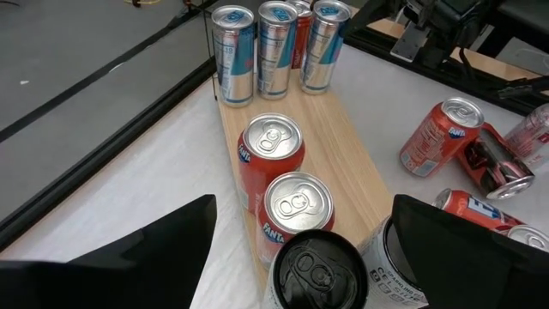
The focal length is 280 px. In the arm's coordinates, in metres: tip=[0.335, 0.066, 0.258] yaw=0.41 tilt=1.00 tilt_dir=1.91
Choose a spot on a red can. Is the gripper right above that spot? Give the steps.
Red can: pixel (271, 144)
Where the gripper would land: (283, 256)
Offset right in the picture ≈ -0.006 m
Offset up in the picture ≈ 0.107 m
Picture right, in the arm's axes = (cos(yaw), sin(yaw)) = (cos(0.41), sin(0.41)) = (0.917, 0.399)
Picture up, in the arm's axes = (-sin(yaw), cos(yaw)) = (-0.399, 0.917)
Move = offset right * picture right + offset up * picture up = -0.006 * (0.917, 0.399) + 0.107 * (-0.399, 0.917) = (-0.048, 0.096) m
Goal = tip + move = (0.335, 0.066) + (-0.048, 0.096) = (0.287, 0.162) m
Distance to move = sqrt((-0.048)^2 + 0.096^2) = 0.107 m
Lined up (within 0.02 m)? 0.107 >= 0.02, so no
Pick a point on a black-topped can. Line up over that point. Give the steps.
Black-topped can: pixel (317, 280)
Where the gripper would land: (283, 256)
Offset right in the picture ≈ 0.019 m
Offset up in the picture ≈ -0.012 m
Picture right, in the arm's axes = (cos(yaw), sin(yaw)) = (cos(0.41), sin(0.41)) = (0.917, 0.399)
Picture up, in the arm's axes = (-sin(yaw), cos(yaw)) = (-0.399, 0.917)
Move = offset right * picture right + offset up * picture up = 0.019 * (0.917, 0.399) + (-0.012) * (-0.399, 0.917) = (0.022, -0.003) m
Goal = tip + move = (0.335, 0.066) + (0.022, -0.003) = (0.357, 0.063) m
Distance to move = sqrt(0.022^2 + (-0.003)^2) = 0.022 m
Lined up already (within 0.02 m)? 0.022 >= 0.02, so no
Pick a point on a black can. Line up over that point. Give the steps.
Black can: pixel (502, 176)
Where the gripper would land: (283, 256)
Offset right in the picture ≈ 0.336 m
Offset up in the picture ≈ 0.165 m
Picture right, in the arm's axes = (cos(yaw), sin(yaw)) = (cos(0.41), sin(0.41)) = (0.917, 0.399)
Picture up, in the arm's axes = (-sin(yaw), cos(yaw)) = (-0.399, 0.917)
Move = offset right * picture right + offset up * picture up = 0.336 * (0.917, 0.399) + 0.165 * (-0.399, 0.917) = (0.242, 0.285) m
Goal = tip + move = (0.335, 0.066) + (0.242, 0.285) = (0.577, 0.351) m
Distance to move = sqrt(0.242^2 + 0.285^2) = 0.374 m
Lined up already (within 0.02 m)? 0.374 >= 0.02, so no
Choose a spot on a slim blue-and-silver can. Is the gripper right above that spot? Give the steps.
Slim blue-and-silver can: pixel (233, 30)
Where the gripper would land: (283, 256)
Offset right in the picture ≈ -0.054 m
Offset up in the picture ≈ 0.271 m
Picture right, in the arm's axes = (cos(yaw), sin(yaw)) = (cos(0.41), sin(0.41)) = (0.917, 0.399)
Picture up, in the arm's axes = (-sin(yaw), cos(yaw)) = (-0.399, 0.917)
Move = offset right * picture right + offset up * picture up = -0.054 * (0.917, 0.399) + 0.271 * (-0.399, 0.917) = (-0.158, 0.227) m
Goal = tip + move = (0.335, 0.066) + (-0.158, 0.227) = (0.177, 0.293) m
Distance to move = sqrt((-0.158)^2 + 0.227^2) = 0.277 m
Lined up (within 0.02 m)? 0.277 >= 0.02, so no
